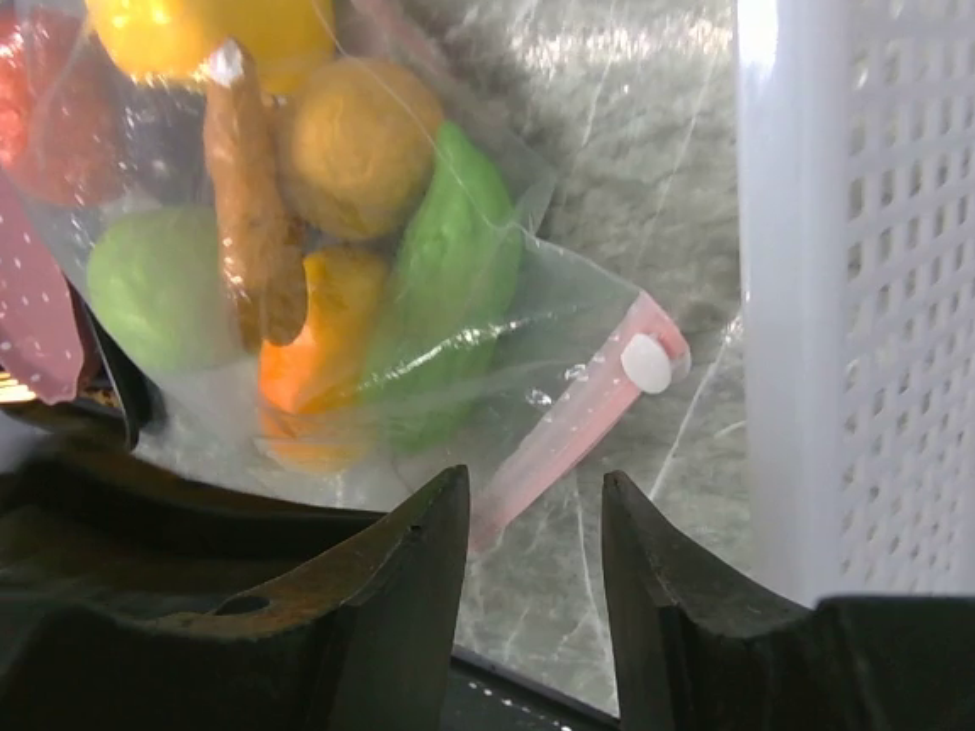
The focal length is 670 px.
How wide is the round yellow-orange fruit at (360,126) where the fingers would close on it? approx. 0.050 metres
